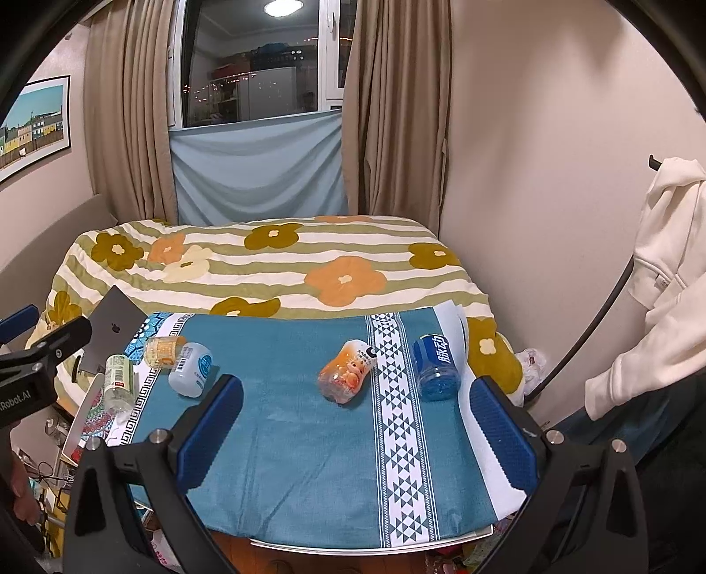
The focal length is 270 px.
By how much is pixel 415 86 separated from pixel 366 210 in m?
0.796

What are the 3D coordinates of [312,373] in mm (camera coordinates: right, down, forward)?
(-68, 119, 425)

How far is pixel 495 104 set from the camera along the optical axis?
2.652 feet

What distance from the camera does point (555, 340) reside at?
67.2cm

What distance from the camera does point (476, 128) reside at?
3.221ft

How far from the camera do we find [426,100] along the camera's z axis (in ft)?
3.736

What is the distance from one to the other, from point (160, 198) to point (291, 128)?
0.906m

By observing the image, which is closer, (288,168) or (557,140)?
(557,140)

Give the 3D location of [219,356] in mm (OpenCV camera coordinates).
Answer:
(-243, 102, 441)

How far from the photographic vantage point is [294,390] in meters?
0.396

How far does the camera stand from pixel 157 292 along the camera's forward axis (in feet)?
2.858

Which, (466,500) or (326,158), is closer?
(466,500)

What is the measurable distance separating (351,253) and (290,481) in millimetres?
905

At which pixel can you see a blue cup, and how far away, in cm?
[435, 368], 36.3 cm

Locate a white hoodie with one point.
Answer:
(662, 274)

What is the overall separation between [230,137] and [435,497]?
1733 millimetres

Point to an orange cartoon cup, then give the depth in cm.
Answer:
(349, 372), 36.2 cm

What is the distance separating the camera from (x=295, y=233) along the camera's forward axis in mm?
1190

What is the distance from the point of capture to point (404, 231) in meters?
1.275

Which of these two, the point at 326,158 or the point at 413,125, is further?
the point at 326,158
